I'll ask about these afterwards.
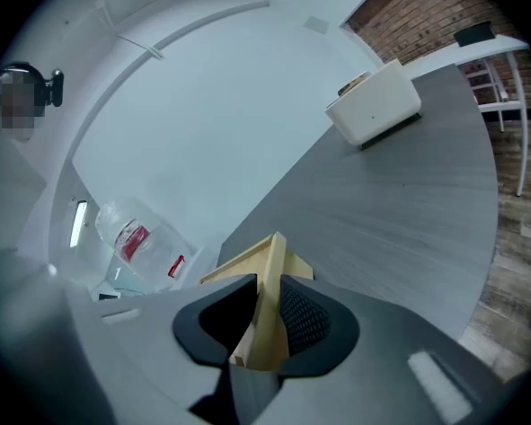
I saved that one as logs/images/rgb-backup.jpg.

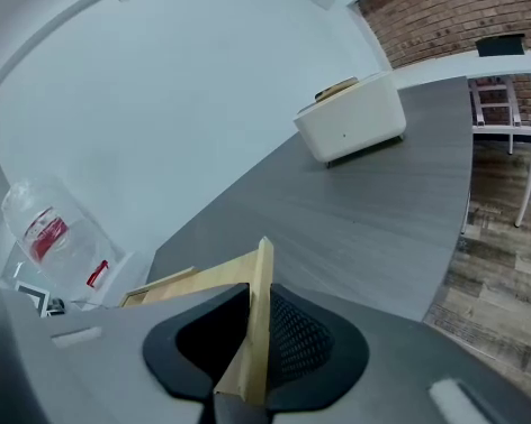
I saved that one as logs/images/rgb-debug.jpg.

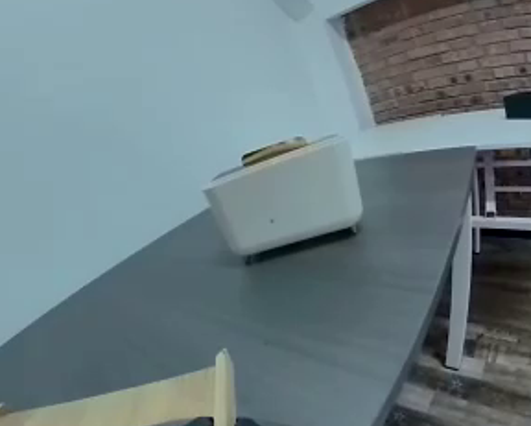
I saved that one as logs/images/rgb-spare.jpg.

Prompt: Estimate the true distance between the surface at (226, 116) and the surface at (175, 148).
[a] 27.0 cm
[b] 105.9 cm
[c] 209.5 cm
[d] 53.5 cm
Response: a

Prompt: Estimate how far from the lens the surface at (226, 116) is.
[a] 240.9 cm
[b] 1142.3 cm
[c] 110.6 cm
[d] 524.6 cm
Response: c

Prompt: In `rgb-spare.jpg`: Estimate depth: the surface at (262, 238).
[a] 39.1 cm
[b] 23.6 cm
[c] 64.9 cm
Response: a

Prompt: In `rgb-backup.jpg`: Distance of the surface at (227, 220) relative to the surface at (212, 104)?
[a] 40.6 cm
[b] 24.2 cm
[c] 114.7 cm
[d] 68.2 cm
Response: d

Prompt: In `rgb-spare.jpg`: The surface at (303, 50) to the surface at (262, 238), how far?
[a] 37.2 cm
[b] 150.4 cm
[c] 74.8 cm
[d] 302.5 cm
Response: b

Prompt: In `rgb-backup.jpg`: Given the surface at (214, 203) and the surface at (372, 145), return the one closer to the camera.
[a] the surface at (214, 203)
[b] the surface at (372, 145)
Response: b

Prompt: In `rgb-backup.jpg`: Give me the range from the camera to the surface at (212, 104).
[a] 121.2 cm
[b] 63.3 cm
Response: b

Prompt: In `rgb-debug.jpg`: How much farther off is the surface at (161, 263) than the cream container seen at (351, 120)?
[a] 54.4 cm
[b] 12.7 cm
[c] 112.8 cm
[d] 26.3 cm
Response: d

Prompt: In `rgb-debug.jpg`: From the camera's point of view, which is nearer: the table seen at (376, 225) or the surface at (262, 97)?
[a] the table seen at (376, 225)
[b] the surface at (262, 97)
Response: a

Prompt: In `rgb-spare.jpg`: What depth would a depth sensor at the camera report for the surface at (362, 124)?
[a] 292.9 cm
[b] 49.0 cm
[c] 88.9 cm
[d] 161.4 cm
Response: d

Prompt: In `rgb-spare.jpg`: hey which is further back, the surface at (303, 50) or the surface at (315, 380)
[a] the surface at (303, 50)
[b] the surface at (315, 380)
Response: a

